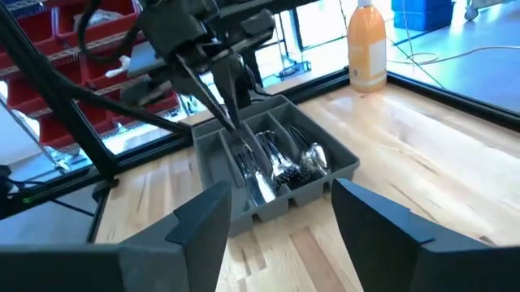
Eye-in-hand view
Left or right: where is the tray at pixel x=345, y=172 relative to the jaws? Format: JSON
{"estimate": "right"}
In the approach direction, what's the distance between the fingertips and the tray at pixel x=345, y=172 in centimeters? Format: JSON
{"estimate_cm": 25.5}
